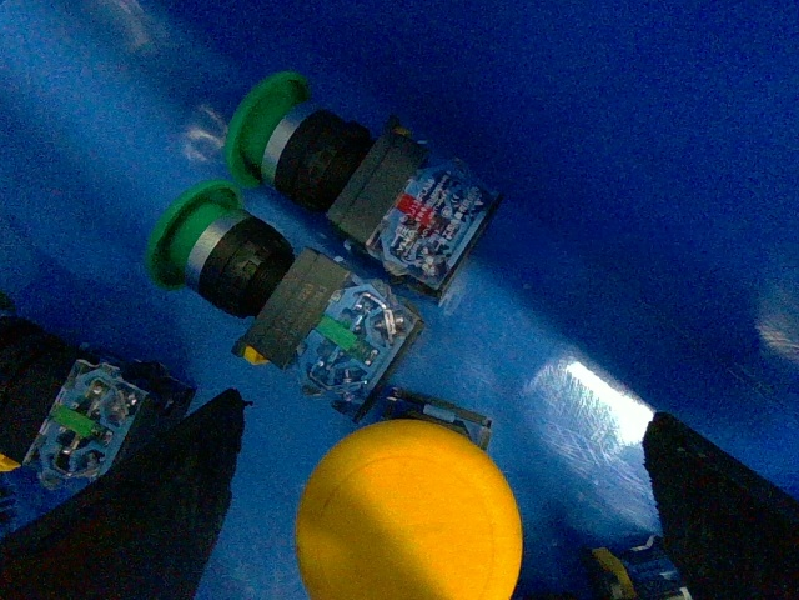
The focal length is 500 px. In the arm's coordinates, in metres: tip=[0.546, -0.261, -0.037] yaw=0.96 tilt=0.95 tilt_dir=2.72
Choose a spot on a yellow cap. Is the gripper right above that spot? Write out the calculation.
Yellow cap: at (411, 510)
Where the gripper would land: (468, 444)
Offset right in the image: about -0.003 m
Offset up in the image: about -0.019 m
Image right, in the arm's axes = (cos(yaw), sin(yaw)) = (cos(0.96), sin(0.96)) = (0.574, 0.819)
Image up, in the arm's axes = (-sin(yaw), cos(yaw)) = (-0.819, 0.574)
Move = offset right * image right + offset up * image up = -0.003 * (0.574, 0.819) + (-0.019) * (-0.819, 0.574) = (0.014, -0.013) m
Target = tip + move = (0.546, -0.261) + (0.014, -0.013) = (0.560, -0.274) m
Distance to move = sqrt(0.014^2 + (-0.013)^2) = 0.019 m
Lined up (within 0.02 m)? 0.019 < 0.02, so yes
